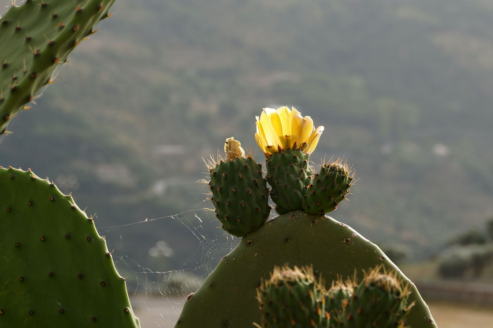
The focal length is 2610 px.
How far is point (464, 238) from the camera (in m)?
17.586
